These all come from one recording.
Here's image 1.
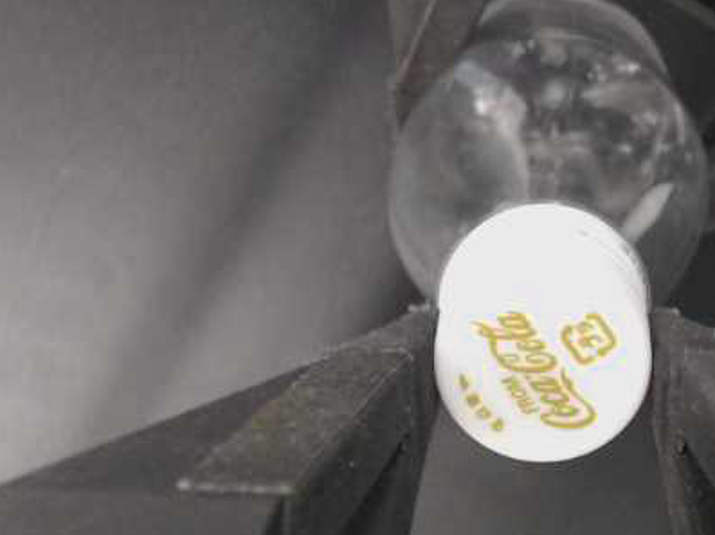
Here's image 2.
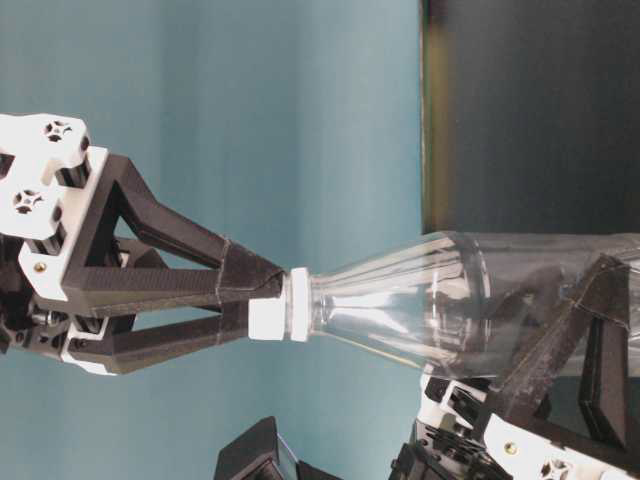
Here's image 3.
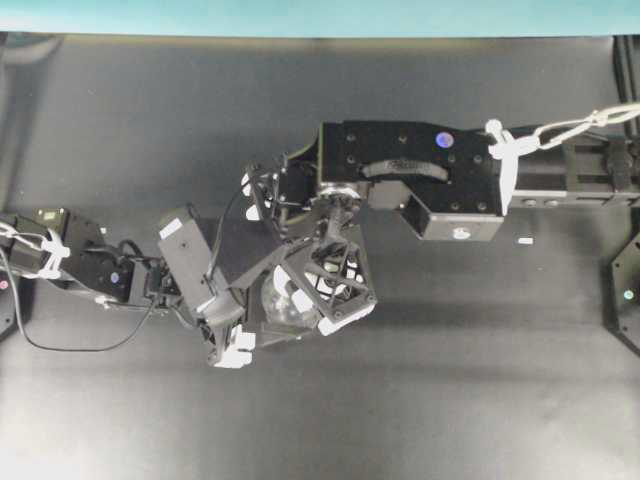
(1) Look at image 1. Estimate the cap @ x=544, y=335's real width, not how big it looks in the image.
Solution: 27 mm.
